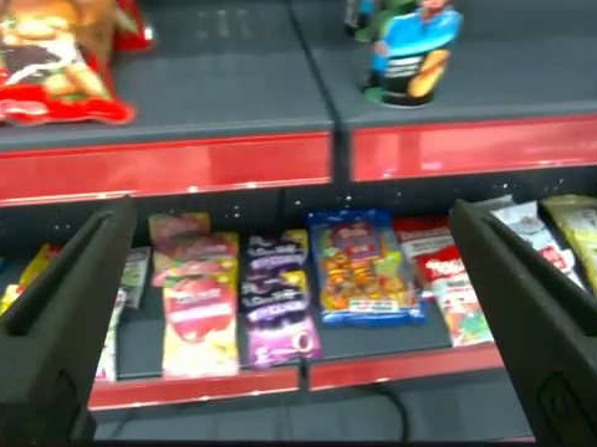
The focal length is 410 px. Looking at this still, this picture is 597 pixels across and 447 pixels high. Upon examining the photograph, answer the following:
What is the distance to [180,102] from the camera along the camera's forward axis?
13.21 inches

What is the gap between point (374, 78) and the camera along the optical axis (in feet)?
1.100

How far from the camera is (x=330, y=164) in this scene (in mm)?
323

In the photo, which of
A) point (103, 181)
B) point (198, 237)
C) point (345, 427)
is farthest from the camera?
point (345, 427)

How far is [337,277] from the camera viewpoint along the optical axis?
68.6 centimetres

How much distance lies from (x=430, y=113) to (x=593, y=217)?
707 millimetres

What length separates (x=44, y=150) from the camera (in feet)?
0.940

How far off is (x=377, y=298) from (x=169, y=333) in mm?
331

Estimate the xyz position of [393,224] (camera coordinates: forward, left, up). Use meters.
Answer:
(0.820, -0.182, -0.002)

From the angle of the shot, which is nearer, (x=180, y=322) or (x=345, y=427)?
(x=180, y=322)

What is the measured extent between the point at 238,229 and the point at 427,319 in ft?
1.205

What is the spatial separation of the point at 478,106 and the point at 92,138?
29.7 centimetres

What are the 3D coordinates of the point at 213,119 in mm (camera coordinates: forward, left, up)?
(315, 67, 80)

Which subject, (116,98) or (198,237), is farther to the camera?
(198,237)

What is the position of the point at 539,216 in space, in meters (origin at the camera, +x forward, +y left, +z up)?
(0.868, -0.479, 0.013)

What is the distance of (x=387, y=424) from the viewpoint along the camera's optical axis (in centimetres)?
94.3

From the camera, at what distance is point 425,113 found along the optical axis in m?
0.328

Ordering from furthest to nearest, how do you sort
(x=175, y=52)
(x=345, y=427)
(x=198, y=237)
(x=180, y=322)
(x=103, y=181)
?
(x=345, y=427), (x=198, y=237), (x=180, y=322), (x=175, y=52), (x=103, y=181)

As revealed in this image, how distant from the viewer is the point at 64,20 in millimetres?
291

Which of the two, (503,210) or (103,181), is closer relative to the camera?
(103,181)

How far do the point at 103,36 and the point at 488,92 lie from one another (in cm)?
33.0

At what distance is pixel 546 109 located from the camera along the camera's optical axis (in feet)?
1.106

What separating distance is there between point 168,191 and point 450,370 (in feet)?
1.762
